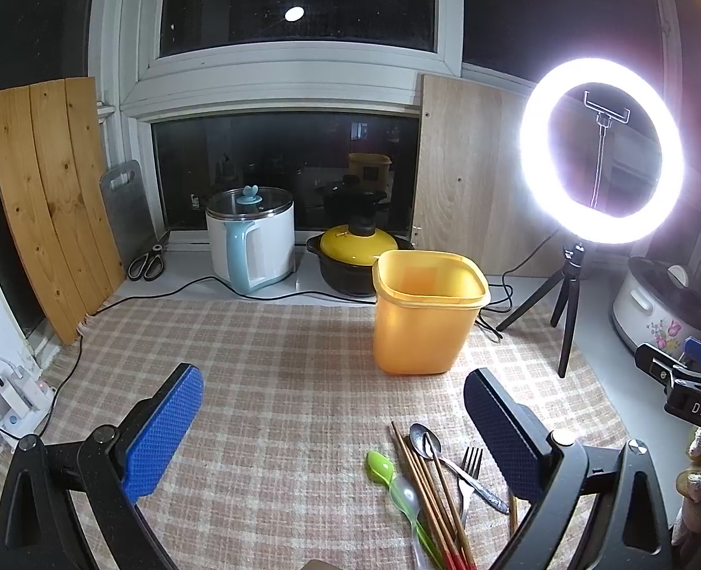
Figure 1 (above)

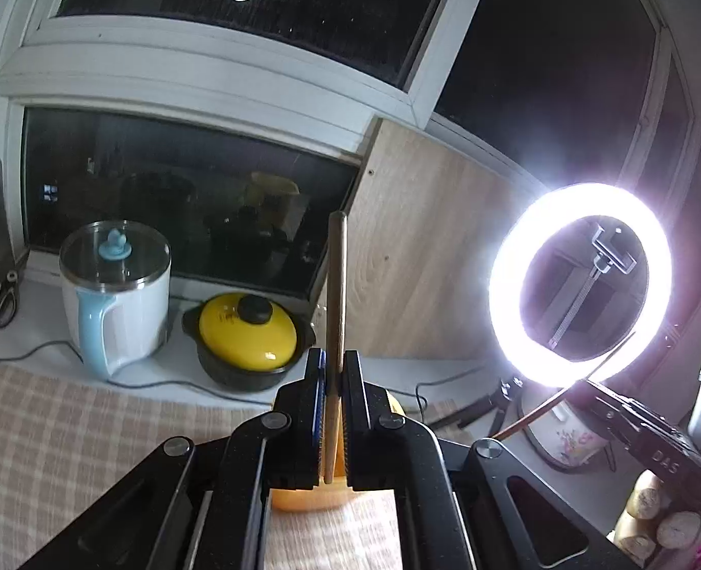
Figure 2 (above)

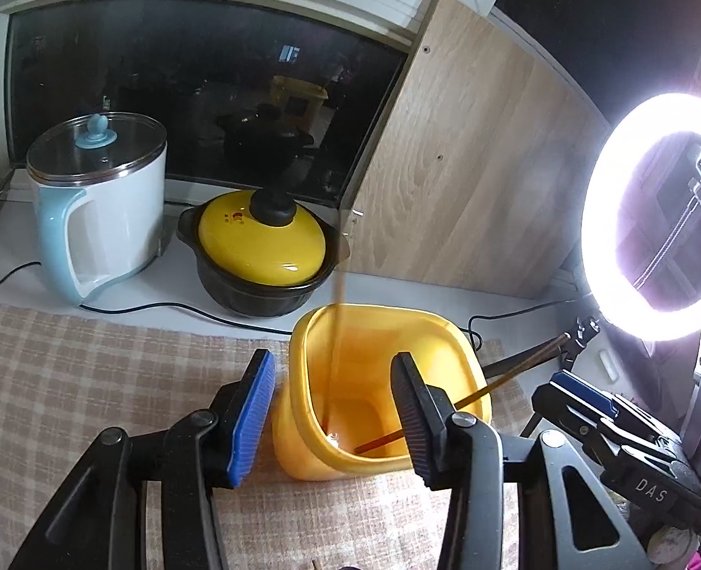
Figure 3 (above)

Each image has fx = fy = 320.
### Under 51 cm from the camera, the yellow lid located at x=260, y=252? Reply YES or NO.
YES

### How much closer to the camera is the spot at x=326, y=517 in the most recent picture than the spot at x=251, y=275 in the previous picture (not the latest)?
35.6 cm

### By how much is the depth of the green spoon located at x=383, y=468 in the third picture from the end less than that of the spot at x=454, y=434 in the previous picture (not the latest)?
20.9 cm

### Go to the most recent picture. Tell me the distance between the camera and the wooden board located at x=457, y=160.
about 38.7 cm

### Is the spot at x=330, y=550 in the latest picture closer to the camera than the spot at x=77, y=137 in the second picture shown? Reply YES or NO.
YES

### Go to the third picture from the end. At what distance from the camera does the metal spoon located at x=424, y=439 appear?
about 33.4 cm

